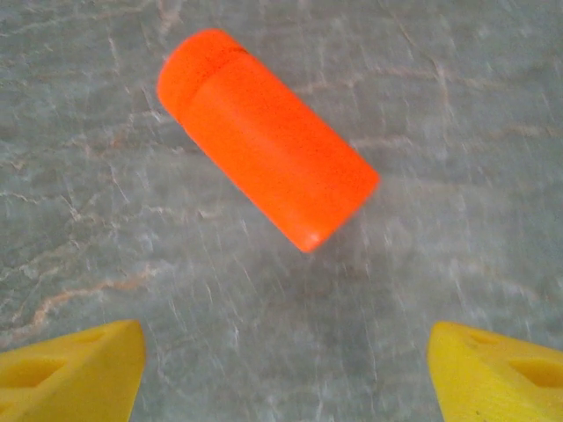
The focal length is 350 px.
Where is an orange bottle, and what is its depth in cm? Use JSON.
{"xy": [290, 163], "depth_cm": 15.1}
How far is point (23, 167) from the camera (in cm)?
22.1
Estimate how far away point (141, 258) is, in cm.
20.9
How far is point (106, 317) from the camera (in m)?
0.211
